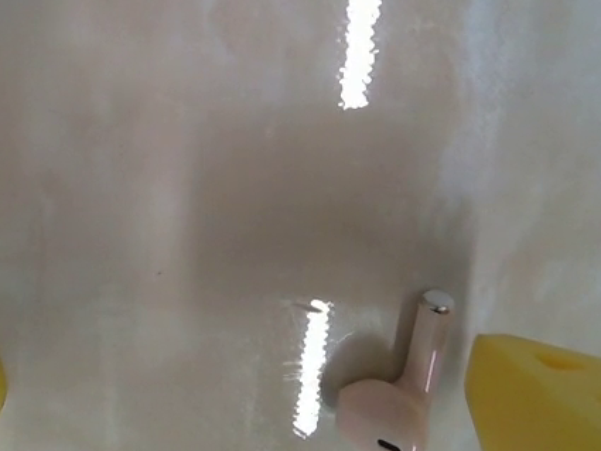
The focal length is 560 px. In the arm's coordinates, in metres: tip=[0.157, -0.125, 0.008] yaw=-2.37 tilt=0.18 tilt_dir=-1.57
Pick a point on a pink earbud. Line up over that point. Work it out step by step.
Pink earbud: pixel (392, 402)
Spot straight below the gripper: (227, 349)
Error right in the image ≈ 0.029 m
Error up in the image ≈ -0.010 m
Image right, in the arm's axes = (cos(yaw), sin(yaw)) = (cos(-2.37), sin(-2.37)) = (-0.717, -0.697)
Image up, in the arm's axes = (-sin(yaw), cos(yaw)) = (0.697, -0.717)
Move = error right × image right + error up × image up = 0.029 × (-0.717, -0.697) + (-0.010) × (0.697, -0.717) = (-0.028, -0.013) m
New position = tip + move = (0.157, -0.125) + (-0.028, -0.013) = (0.129, -0.138) m
Length of the move = √((-0.028)² + (-0.013)²) = 0.031 m
Lined up already (within 0.02 m)? 0.031 ≥ 0.02, so no
